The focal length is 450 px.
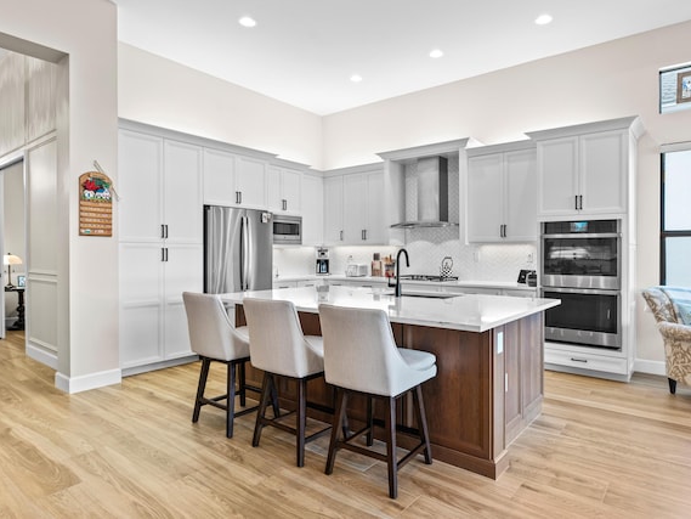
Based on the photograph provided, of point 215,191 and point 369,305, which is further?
point 215,191

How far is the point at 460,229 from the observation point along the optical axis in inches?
219

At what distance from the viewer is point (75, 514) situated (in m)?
2.25

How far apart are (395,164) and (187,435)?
4469mm

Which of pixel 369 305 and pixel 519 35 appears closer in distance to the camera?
pixel 369 305

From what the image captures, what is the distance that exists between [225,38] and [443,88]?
2964 millimetres

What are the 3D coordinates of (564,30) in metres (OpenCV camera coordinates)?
(2.27, -2.37, 4.56)

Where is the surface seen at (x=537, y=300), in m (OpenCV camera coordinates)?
(1.43, 0.31, 3.28)

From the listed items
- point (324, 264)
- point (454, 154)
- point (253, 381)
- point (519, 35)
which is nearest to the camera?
point (253, 381)

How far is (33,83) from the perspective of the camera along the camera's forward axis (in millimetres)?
5158

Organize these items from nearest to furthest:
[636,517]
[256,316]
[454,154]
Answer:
[636,517] → [256,316] → [454,154]

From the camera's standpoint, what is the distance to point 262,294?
3769mm

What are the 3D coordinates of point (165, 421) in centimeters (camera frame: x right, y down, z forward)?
(-135, 122, 343)

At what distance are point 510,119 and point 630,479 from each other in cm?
433

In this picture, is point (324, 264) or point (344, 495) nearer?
point (344, 495)

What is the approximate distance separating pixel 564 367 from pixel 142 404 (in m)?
4.10

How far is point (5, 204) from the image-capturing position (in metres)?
7.05

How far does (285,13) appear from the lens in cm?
440

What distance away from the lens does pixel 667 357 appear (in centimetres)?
386

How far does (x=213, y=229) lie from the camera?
5351mm

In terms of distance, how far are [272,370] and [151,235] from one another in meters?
2.76

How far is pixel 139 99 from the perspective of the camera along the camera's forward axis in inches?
206

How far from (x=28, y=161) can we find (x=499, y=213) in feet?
18.0
